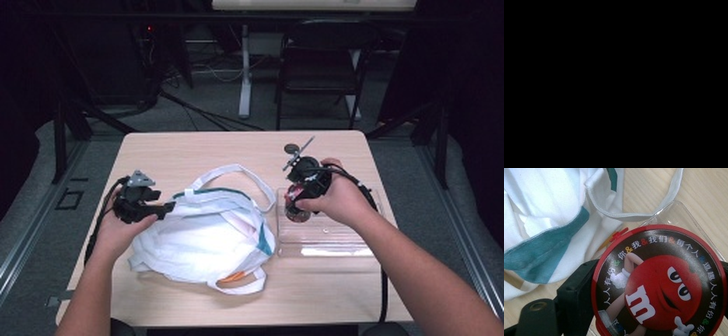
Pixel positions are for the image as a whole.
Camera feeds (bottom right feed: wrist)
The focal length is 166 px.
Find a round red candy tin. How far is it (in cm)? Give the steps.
Location: (659, 287)
Opposite edges: (591, 287), (726, 287)
Apparent span = 726 - 591 = 135 px
Actual span ≈ 6.2 cm
Distance = focal length * actual span / apparent span = 166 * 6.2 / 135 = 7.6 cm
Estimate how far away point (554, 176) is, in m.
0.24
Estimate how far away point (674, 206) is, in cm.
26.1
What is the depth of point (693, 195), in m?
0.27
